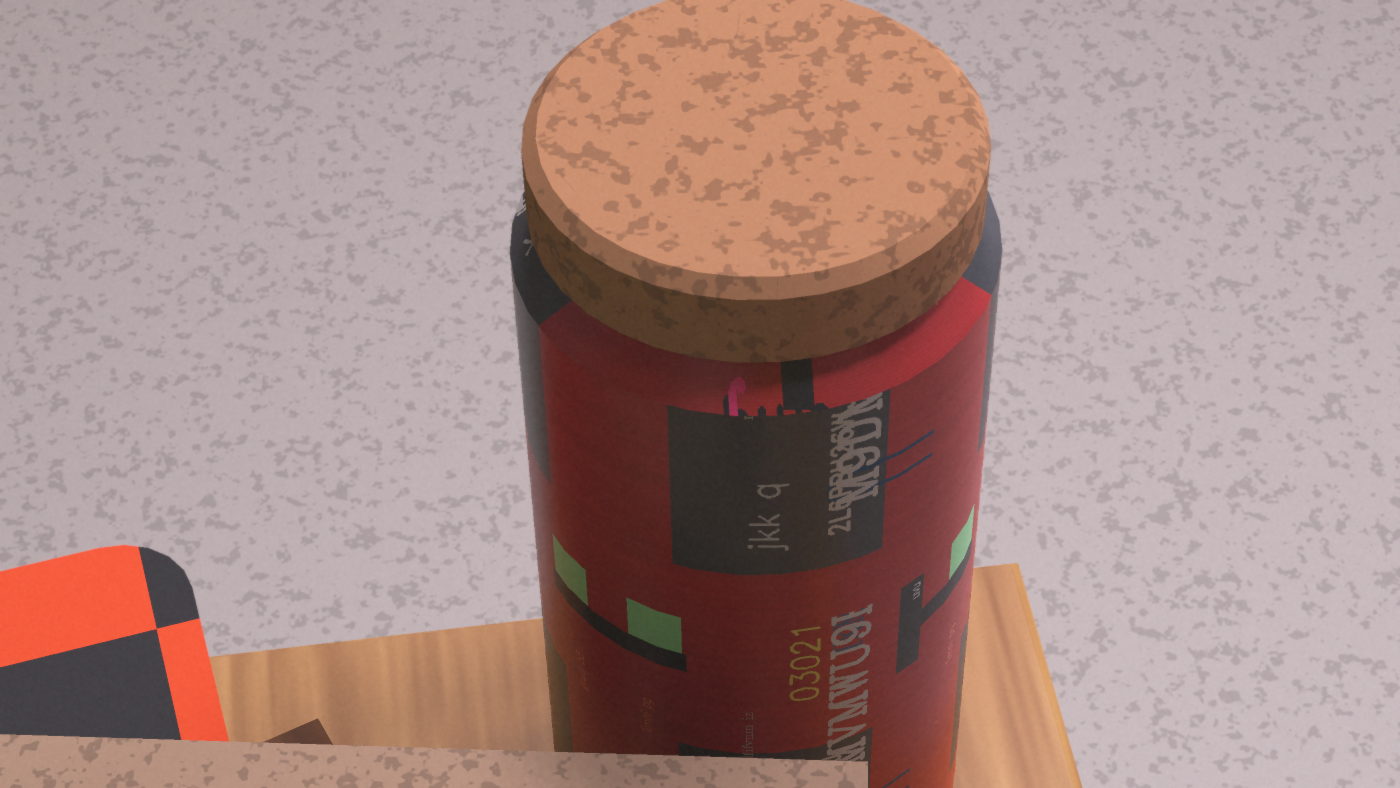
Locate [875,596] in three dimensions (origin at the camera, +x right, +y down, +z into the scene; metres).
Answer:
(0.024, 0.028, 0.376)

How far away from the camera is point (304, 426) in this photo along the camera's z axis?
153.6 centimetres

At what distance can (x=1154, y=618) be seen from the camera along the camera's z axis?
1431 mm

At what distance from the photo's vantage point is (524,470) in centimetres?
151.0

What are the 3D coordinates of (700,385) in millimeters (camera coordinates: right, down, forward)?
(0, -1, 344)

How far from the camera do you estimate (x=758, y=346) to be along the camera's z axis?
338mm

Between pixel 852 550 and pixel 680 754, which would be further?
pixel 680 754

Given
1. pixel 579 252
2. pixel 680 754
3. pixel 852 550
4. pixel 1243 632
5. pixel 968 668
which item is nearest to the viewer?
pixel 579 252

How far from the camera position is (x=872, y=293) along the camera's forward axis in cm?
33.6

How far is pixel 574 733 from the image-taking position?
0.42 m

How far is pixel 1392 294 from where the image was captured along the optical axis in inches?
62.88

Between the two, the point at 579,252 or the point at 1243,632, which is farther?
the point at 1243,632

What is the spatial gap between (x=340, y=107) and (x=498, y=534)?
380 mm

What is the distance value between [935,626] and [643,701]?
44 mm

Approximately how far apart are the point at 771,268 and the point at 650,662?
77 mm

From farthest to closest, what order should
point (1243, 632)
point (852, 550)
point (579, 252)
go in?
point (1243, 632) > point (852, 550) > point (579, 252)

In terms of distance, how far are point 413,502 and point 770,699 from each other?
1.12m

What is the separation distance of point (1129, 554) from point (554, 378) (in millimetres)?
1136

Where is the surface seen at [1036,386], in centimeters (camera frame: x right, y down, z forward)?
(19.3, -0.4, 154.9)

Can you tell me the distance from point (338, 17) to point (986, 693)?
1386 mm

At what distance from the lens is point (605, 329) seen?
348 mm

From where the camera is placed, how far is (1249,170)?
167.4 centimetres

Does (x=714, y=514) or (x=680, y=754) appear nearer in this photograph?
(x=714, y=514)
